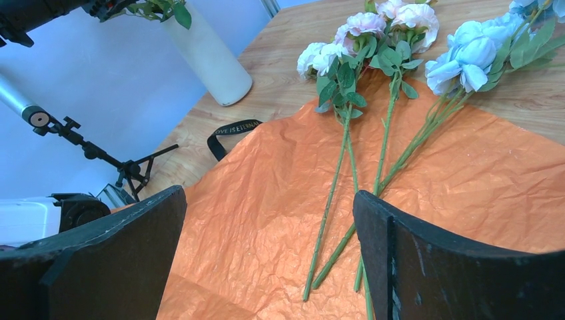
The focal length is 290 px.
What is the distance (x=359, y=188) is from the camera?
0.360 metres

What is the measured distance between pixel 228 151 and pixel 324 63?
0.242 metres

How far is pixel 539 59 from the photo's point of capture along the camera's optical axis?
1.058 feet

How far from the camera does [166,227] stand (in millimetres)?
124

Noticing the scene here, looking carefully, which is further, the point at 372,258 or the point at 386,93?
the point at 386,93

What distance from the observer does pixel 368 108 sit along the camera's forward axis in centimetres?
43.8

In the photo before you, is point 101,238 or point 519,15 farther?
point 519,15

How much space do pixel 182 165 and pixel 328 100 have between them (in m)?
0.347

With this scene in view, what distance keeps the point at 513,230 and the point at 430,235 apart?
0.751 feet

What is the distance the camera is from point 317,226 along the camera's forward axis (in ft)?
1.166

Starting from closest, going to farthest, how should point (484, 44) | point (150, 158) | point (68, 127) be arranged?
point (484, 44) → point (68, 127) → point (150, 158)

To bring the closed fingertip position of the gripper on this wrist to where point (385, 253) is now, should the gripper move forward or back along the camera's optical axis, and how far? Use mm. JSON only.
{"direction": "back", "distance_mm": 48}

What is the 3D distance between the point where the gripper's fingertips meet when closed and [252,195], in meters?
0.286

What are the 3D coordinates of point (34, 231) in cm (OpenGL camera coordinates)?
(-32.9, -9.7, -37.9)

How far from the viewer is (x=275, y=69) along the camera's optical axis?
0.669 metres

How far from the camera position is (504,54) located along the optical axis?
323 mm

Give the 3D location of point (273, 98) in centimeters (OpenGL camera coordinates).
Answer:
(-1.2, 12.5, -59.5)

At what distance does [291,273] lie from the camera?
33.4 centimetres

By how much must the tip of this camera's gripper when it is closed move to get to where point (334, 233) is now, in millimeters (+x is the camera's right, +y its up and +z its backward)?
(71, -70, -189)

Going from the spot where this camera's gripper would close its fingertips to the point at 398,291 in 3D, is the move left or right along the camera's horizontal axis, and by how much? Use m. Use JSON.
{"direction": "right", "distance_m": 0.044}

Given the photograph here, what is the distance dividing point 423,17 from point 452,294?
479 mm

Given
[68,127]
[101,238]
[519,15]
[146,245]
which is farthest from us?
[68,127]

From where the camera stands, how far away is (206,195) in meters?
0.492

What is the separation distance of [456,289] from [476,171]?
0.967ft

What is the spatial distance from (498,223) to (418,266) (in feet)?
0.794

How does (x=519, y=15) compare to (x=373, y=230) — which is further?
(x=519, y=15)

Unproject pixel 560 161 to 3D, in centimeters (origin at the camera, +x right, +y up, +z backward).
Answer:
(26.1, -0.3, -26.4)
